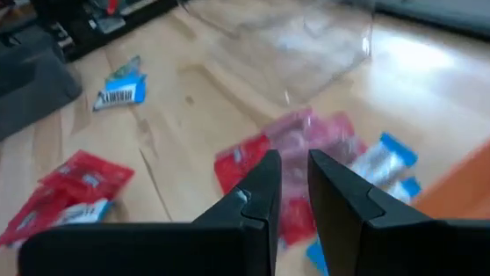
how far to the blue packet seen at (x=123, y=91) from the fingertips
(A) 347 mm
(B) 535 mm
A
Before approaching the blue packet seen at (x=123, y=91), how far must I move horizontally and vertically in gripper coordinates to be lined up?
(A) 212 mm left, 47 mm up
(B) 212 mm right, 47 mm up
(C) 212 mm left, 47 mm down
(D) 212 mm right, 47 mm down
C
